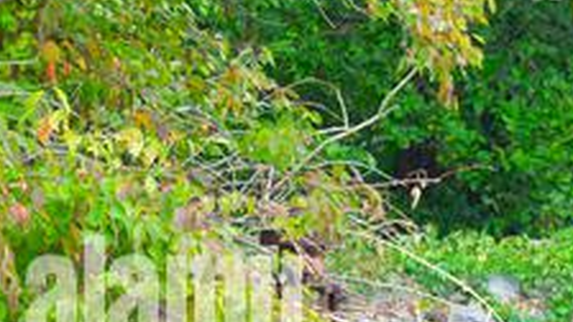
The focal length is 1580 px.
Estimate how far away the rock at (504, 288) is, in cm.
1111.7
